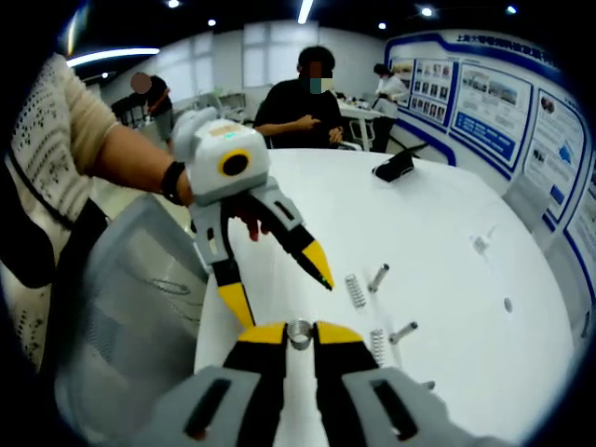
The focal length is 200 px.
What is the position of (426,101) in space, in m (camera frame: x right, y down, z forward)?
(2.007, -2.066, 2.132)

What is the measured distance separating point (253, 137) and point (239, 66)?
4772 millimetres

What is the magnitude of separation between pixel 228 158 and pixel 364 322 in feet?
0.828

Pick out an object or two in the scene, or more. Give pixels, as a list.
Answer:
- mesh chair (140, 280)

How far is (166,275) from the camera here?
1.189m

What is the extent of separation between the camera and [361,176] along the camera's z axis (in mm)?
541

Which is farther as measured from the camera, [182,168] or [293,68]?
[293,68]

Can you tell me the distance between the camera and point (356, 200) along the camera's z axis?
0.446 metres

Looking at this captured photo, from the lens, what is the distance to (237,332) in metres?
0.223

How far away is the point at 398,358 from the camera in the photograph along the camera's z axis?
7.68 inches

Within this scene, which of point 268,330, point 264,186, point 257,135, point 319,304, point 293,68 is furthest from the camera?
point 293,68

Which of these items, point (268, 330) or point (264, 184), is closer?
point (268, 330)

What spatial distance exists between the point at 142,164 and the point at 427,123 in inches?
136.30

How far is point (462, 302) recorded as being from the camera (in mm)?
245

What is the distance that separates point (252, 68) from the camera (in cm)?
311.2

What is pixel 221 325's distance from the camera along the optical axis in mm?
228

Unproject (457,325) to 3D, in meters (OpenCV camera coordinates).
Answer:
(0.256, 0.156, 0.215)

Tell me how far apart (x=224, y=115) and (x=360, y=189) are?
8.183ft
